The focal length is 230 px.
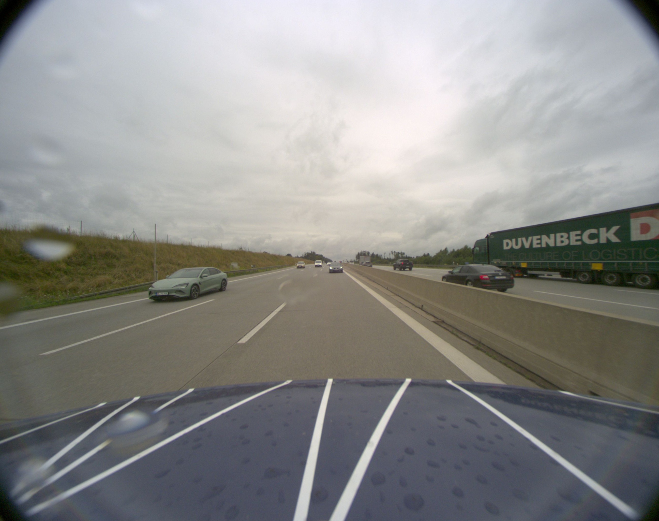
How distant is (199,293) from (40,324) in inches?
186

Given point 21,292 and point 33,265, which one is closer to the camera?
point 21,292

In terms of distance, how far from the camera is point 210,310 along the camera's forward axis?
8484mm

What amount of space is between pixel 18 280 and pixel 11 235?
461 cm

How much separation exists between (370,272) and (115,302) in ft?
54.8

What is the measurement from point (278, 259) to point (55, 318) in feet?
231

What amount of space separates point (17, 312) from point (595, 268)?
92.3 feet

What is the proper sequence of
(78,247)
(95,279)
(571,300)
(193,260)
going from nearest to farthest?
1. (571,300)
2. (95,279)
3. (78,247)
4. (193,260)

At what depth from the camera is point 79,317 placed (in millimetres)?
8330

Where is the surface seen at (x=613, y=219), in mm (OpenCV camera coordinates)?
(15008, -2314, 12289)

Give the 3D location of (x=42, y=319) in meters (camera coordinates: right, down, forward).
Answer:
(-10.09, 1.97, 8.09)

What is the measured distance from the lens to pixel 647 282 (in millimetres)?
11151

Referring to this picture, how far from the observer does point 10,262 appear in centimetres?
1306

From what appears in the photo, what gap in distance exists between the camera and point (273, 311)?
799 centimetres

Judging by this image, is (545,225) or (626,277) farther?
(545,225)

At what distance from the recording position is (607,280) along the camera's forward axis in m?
12.8

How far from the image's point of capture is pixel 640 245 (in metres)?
11.3

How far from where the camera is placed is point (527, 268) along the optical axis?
18710 millimetres

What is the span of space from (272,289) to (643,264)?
19.0 meters

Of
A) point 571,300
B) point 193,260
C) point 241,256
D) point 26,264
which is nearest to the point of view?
point 571,300

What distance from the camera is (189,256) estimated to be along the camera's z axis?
3005 centimetres

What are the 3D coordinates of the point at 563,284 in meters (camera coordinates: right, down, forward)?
(8.44, 0.76, 8.40)

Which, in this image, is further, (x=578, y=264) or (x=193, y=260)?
(x=193, y=260)
